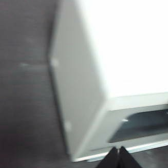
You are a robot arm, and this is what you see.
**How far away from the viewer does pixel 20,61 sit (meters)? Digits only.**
0.477

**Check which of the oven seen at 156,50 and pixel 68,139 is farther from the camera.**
pixel 68,139

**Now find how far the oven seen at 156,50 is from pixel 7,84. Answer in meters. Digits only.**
0.283

